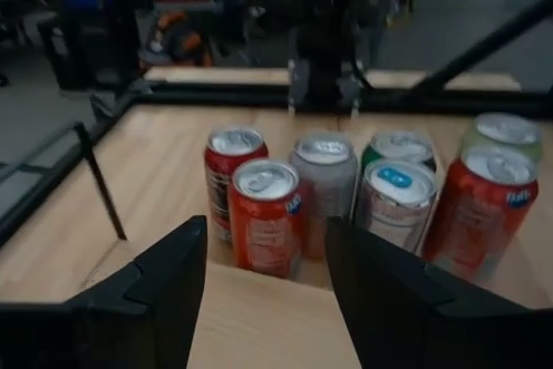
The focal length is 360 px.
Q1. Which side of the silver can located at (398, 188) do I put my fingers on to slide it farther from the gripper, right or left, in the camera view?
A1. left

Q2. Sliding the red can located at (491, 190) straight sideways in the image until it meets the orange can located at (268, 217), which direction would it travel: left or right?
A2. left

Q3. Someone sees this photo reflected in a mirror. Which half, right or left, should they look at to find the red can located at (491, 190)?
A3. left

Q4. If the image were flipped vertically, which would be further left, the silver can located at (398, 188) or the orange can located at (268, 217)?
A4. the orange can

